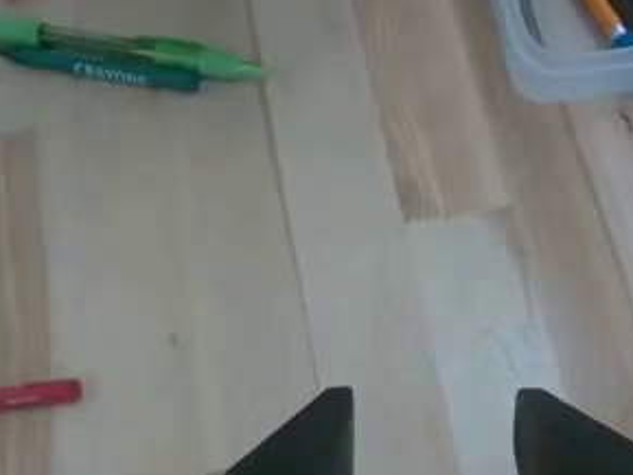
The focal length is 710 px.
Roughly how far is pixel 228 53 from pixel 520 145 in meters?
0.130

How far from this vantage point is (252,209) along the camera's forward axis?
28.6 cm

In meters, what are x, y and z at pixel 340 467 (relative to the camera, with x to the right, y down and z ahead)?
(0.003, 0.028, 0.084)

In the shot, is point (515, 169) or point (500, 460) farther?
point (515, 169)

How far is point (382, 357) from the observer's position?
25.8 cm

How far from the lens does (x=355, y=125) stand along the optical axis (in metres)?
0.299

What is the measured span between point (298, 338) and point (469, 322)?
0.210ft

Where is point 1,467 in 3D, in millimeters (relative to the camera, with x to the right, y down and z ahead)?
(-110, 81, 250)

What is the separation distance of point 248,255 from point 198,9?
12.0cm

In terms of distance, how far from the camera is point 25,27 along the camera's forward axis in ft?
1.036

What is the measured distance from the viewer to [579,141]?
0.954ft

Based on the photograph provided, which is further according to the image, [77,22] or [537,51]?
[77,22]

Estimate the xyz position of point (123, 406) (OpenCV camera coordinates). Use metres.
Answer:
(-0.069, 0.061, 0.257)

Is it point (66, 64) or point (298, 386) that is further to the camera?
point (66, 64)

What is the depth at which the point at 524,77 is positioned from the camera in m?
0.287

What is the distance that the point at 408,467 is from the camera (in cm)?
24.2

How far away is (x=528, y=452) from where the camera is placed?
93mm

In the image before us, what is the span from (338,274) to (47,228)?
0.379 ft

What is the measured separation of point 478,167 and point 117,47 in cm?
15.9

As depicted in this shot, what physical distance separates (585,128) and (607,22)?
0.048 meters

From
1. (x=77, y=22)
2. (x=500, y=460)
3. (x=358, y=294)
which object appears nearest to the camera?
(x=500, y=460)

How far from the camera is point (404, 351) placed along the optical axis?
0.259 m

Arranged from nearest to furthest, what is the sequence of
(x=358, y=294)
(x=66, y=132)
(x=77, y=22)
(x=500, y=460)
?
(x=500, y=460), (x=358, y=294), (x=66, y=132), (x=77, y=22)
